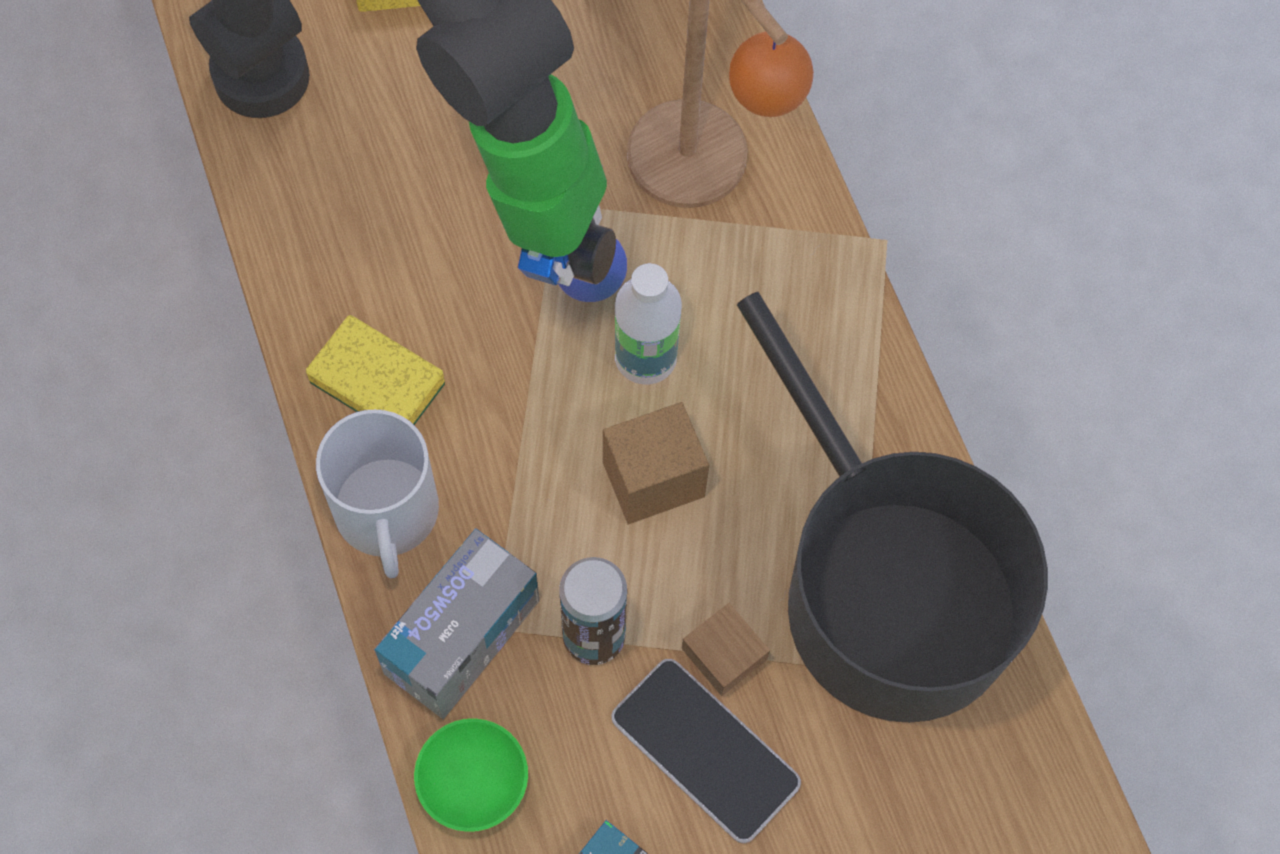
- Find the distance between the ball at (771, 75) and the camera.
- 1.46 m.
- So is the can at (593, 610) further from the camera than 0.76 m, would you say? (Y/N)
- Y.
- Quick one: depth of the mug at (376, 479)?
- 1.65 m.
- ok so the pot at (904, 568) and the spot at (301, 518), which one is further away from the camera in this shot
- The spot at (301, 518).
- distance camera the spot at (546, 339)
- 1.71 m.
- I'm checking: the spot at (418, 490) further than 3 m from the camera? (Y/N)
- N.
